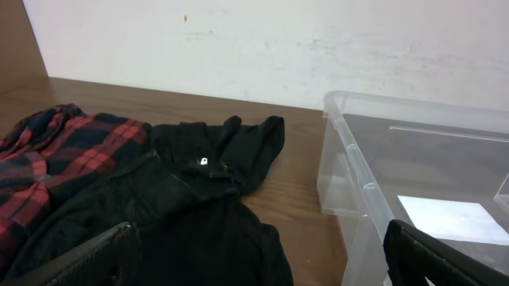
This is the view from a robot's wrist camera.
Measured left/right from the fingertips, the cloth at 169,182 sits nine centimetres left.
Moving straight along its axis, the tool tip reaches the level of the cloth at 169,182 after fourteen centimetres.
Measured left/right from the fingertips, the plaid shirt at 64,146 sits twenty-four centimetres left.
